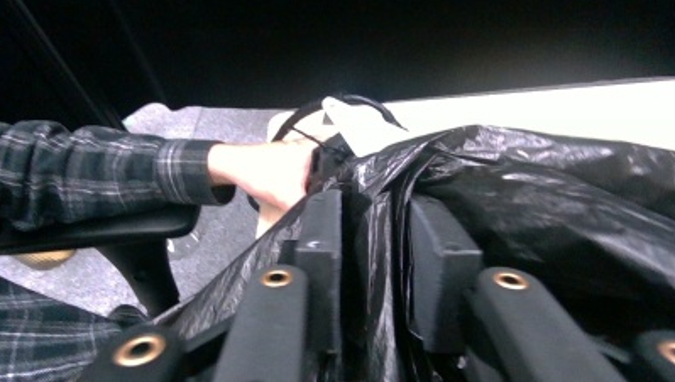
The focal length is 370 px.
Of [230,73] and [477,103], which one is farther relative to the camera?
[230,73]

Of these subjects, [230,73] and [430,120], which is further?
[230,73]

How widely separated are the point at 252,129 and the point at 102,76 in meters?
0.562

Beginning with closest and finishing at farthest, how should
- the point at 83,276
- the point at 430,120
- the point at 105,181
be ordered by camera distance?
the point at 105,181
the point at 430,120
the point at 83,276

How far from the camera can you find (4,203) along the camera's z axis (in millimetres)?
374

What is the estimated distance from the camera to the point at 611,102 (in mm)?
497

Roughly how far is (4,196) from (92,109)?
0.971 metres

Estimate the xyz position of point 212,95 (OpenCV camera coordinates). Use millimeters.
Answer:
(-455, -348, 1332)

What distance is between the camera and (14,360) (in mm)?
281

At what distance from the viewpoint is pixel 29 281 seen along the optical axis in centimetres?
117.8

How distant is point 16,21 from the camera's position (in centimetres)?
94.9

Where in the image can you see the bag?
(550,210)

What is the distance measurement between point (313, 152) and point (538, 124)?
0.325 m

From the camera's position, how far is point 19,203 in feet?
1.225

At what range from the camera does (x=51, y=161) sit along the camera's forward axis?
372mm

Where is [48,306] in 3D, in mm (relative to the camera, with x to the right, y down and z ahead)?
(-257, 103, 322)

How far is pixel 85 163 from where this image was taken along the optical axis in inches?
14.86

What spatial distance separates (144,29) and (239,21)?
322 millimetres
